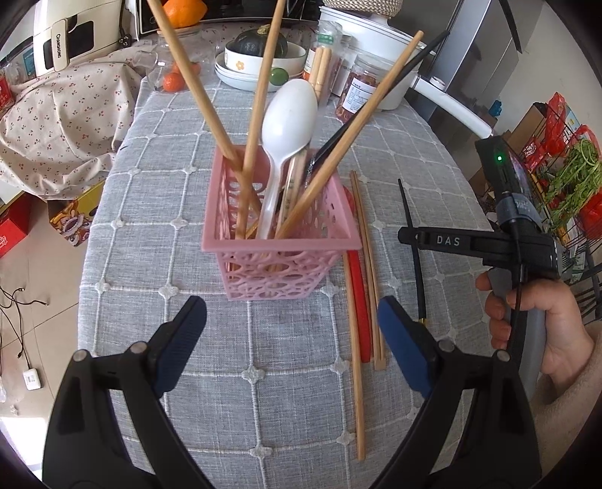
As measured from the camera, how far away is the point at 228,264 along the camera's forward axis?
12.9 cm

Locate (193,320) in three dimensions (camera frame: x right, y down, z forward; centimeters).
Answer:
(-4.3, 3.7, 9.1)

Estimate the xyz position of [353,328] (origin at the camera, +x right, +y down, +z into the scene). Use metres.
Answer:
(0.055, 0.080, 0.187)

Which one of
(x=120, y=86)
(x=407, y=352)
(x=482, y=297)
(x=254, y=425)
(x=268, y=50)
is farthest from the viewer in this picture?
(x=120, y=86)

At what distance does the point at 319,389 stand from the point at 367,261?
0.429ft

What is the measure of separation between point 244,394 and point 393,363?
136mm

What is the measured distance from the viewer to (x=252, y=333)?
17.6 cm

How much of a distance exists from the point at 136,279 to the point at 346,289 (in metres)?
0.196

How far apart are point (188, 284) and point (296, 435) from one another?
0.522 feet

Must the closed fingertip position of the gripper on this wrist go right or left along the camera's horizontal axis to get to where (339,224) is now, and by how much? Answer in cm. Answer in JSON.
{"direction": "right", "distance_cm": 2.7}

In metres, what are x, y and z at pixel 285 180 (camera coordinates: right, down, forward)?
(-0.004, -0.037, 0.149)

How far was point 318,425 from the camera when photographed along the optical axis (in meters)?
0.141

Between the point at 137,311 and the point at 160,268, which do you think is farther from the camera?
the point at 160,268

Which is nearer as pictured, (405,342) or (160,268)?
(405,342)

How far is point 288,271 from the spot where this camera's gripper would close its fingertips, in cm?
1.7

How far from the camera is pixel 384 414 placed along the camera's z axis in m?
0.150

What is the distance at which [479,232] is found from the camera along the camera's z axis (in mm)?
125

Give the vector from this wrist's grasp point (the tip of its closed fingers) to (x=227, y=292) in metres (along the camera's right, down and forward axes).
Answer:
(-0.048, 0.007, 0.037)

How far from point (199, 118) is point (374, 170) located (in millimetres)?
265

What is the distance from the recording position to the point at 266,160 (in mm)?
145

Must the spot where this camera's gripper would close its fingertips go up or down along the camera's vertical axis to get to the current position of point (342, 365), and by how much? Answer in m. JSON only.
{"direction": "down", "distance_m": 0.075}

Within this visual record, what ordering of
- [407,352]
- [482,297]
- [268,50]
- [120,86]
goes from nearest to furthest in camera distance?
[407,352]
[268,50]
[482,297]
[120,86]

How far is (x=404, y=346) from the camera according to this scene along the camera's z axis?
7.6cm

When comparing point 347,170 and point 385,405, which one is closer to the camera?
point 385,405

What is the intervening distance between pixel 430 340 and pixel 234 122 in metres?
0.334

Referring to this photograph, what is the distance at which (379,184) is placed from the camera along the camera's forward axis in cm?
29.2

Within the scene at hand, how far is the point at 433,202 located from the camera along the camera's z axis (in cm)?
29.9
